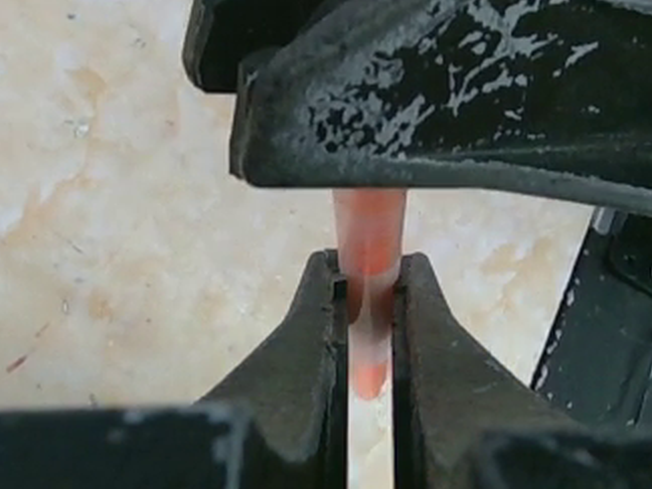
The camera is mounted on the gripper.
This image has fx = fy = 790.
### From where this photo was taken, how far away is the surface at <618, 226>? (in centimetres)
I'd say 46.1 centimetres.

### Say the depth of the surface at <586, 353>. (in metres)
Depth: 0.435 metres.

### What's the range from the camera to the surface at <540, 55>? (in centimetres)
It's roughly 7.6 centimetres from the lens.

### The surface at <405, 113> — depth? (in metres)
Close to 0.074 metres.

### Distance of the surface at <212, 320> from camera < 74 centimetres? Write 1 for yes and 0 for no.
1

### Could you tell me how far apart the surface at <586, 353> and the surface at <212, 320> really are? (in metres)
About 0.207 metres apart.

